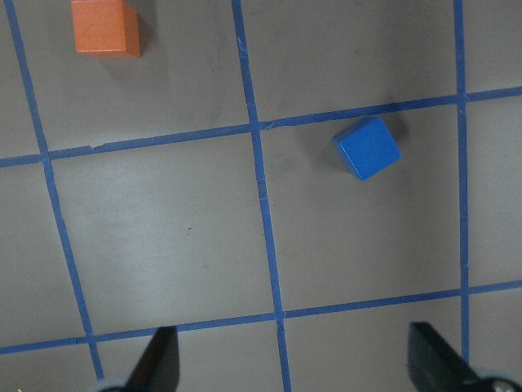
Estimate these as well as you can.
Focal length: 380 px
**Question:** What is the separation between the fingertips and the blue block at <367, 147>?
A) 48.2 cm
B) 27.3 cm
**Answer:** B) 27.3 cm

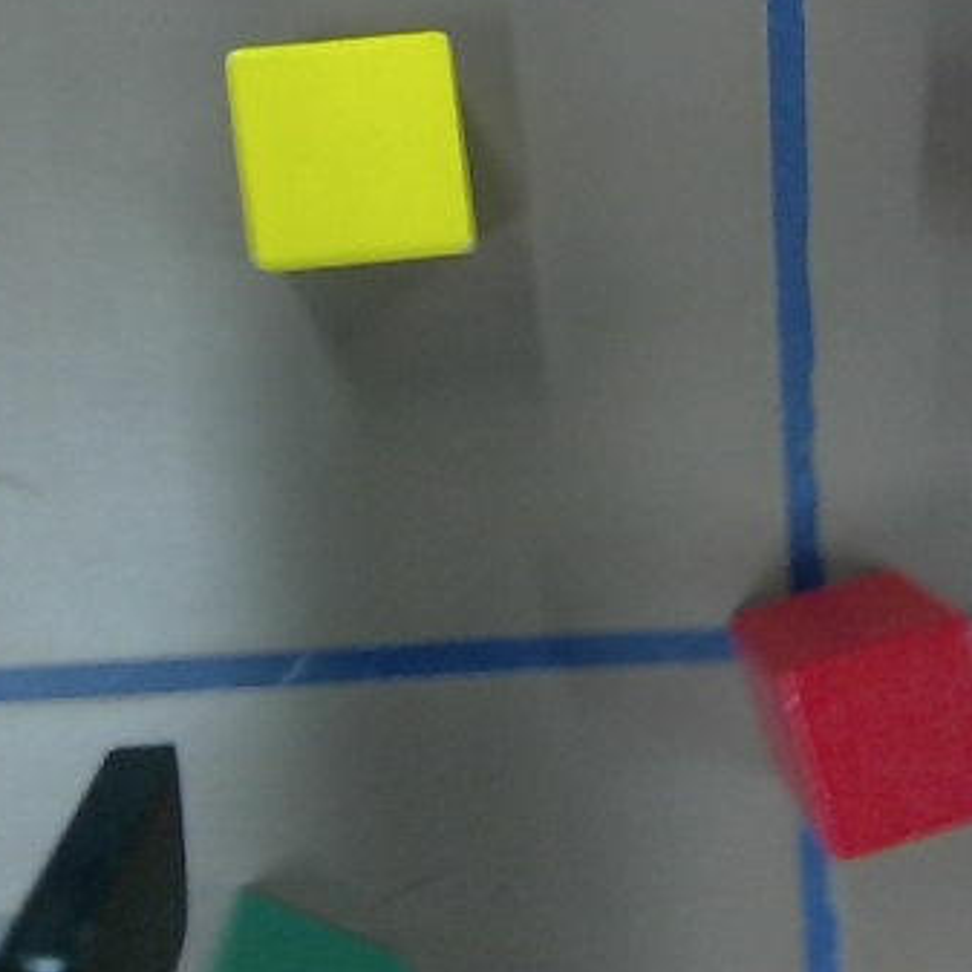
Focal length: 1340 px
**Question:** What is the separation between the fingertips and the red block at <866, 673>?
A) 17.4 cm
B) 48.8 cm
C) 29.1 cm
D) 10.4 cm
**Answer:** A) 17.4 cm

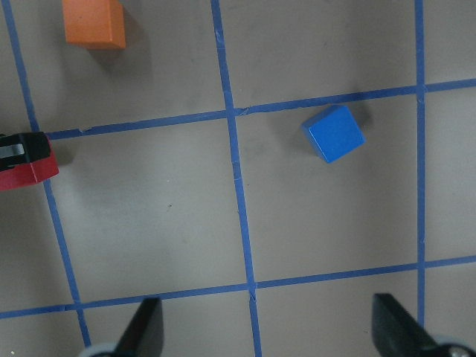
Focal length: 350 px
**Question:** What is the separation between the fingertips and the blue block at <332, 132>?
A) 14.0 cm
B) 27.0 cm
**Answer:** B) 27.0 cm

